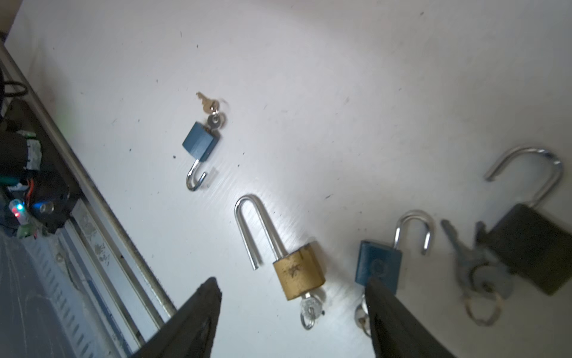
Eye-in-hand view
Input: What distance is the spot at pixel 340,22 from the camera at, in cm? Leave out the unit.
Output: 15.2
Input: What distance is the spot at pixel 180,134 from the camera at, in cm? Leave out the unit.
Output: 19.5
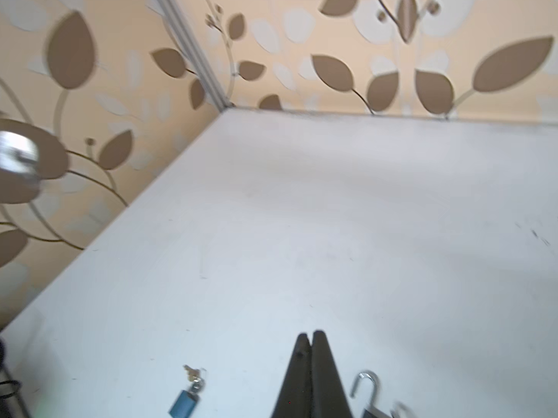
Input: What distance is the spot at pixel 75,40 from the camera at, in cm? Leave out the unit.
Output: 60.1
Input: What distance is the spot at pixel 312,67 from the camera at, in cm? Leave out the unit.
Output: 59.6
